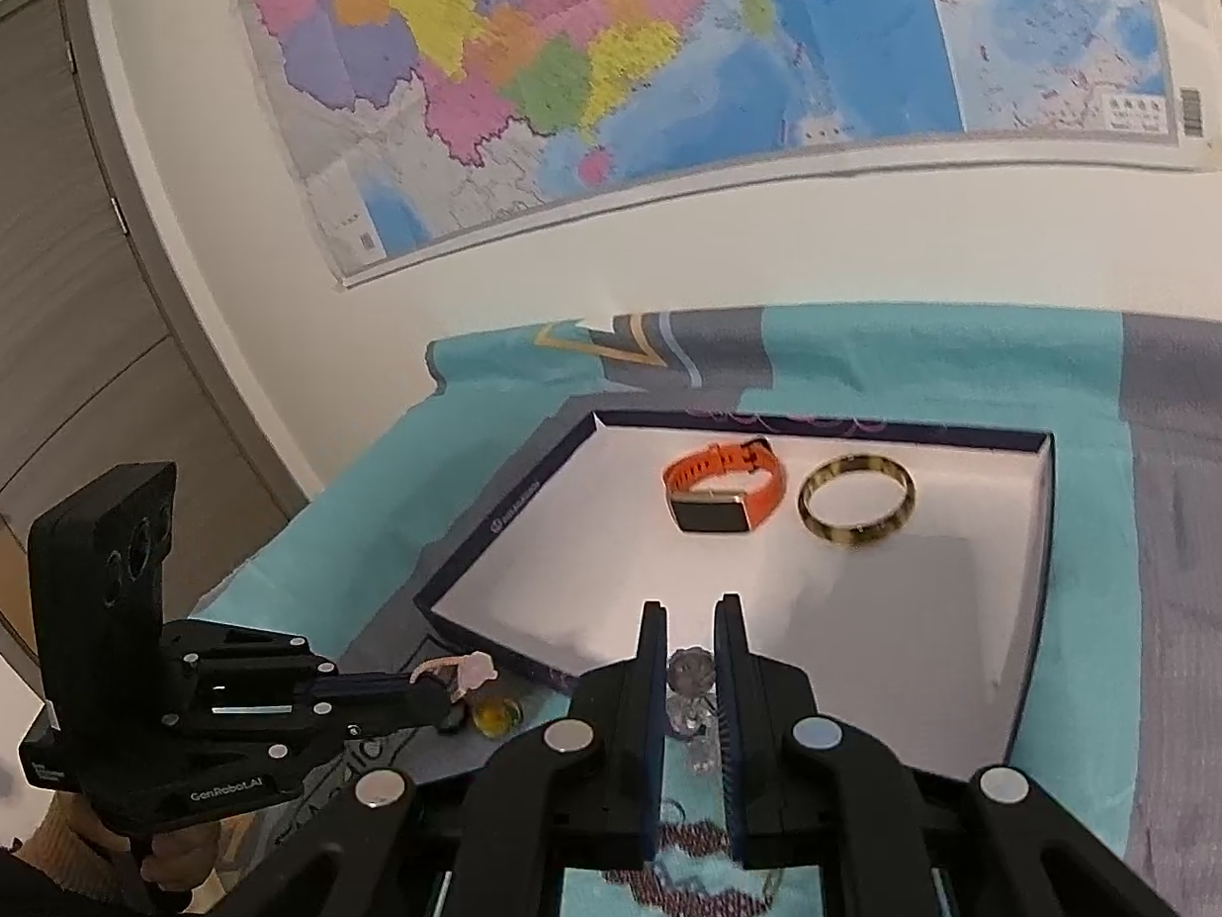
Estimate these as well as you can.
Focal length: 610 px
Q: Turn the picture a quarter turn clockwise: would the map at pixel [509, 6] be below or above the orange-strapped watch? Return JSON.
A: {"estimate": "above"}
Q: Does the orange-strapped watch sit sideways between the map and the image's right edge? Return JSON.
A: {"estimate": "yes"}
